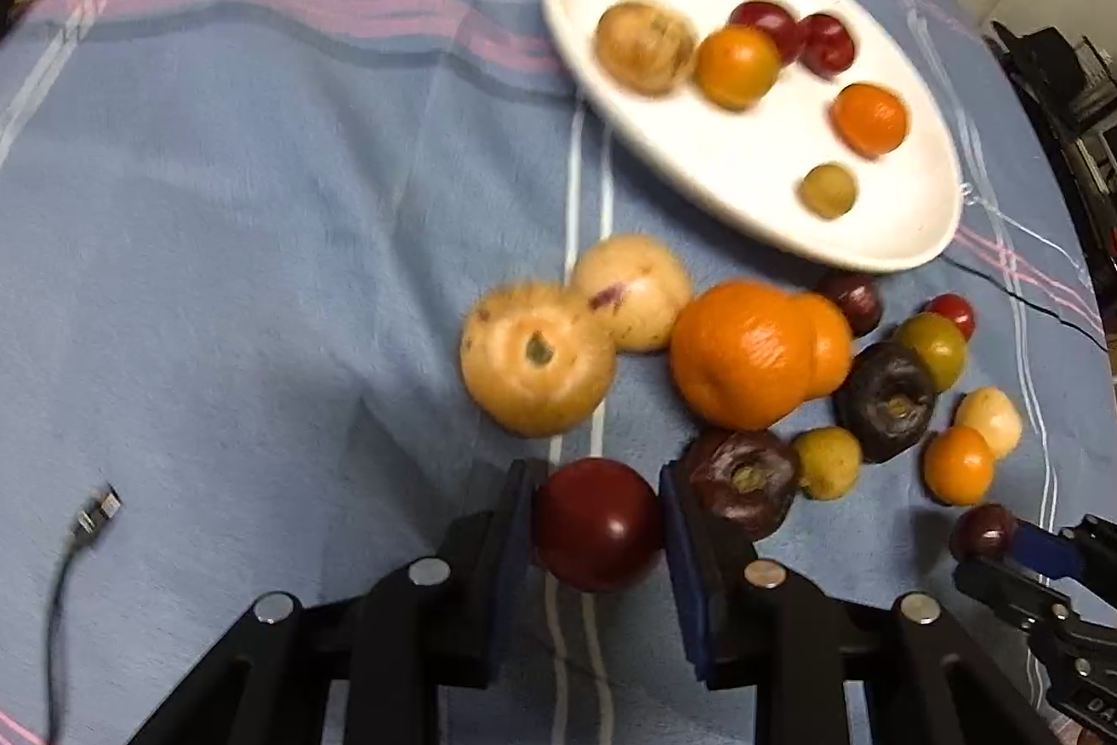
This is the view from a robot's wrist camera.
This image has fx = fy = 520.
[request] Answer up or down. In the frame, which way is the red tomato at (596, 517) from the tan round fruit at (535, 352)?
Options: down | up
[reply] down
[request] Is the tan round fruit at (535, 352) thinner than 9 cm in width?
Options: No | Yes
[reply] Yes
